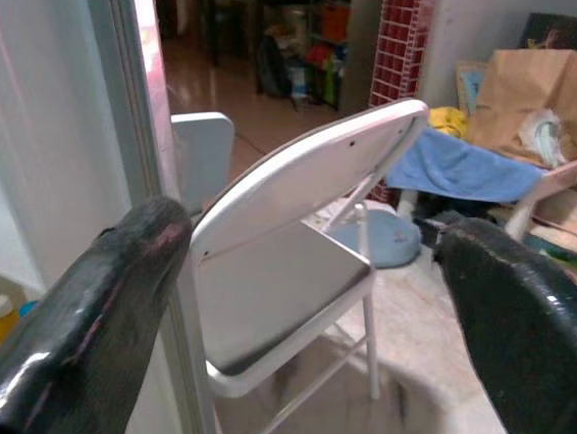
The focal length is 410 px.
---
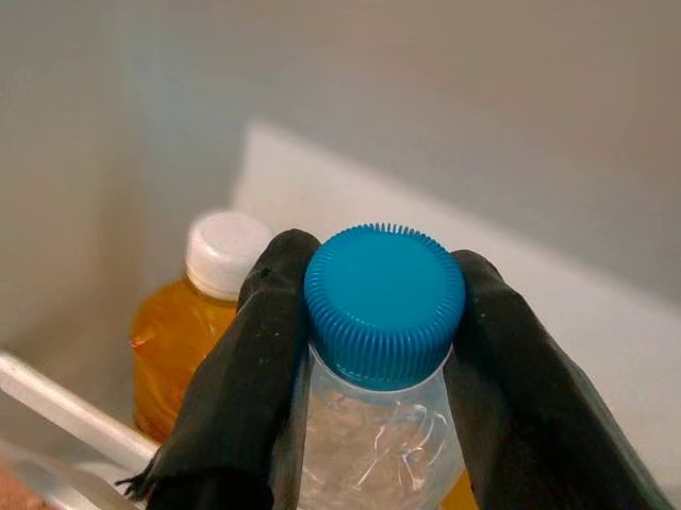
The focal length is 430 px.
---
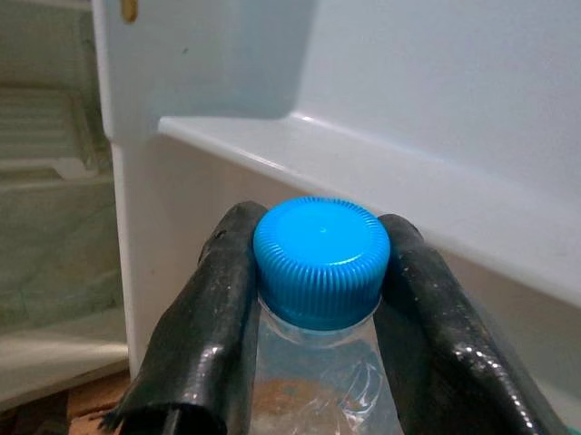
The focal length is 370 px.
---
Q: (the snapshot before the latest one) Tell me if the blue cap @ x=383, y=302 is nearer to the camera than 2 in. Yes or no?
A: No
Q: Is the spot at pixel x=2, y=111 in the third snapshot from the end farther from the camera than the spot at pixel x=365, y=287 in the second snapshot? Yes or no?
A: Yes
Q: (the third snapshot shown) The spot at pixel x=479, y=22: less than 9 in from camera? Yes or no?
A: Yes
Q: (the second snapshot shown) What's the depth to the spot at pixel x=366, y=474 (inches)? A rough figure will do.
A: About 5 in
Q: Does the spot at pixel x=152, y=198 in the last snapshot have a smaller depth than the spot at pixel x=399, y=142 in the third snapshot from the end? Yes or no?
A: Yes
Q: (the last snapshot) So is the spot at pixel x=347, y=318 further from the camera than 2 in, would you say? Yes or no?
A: Yes
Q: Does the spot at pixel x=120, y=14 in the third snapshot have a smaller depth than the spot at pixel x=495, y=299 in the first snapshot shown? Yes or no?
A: No
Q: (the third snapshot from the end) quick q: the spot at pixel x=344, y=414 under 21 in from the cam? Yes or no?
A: No
